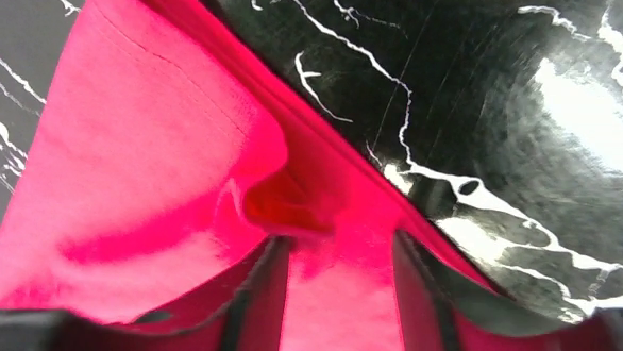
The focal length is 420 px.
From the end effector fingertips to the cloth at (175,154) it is 7.1 cm.
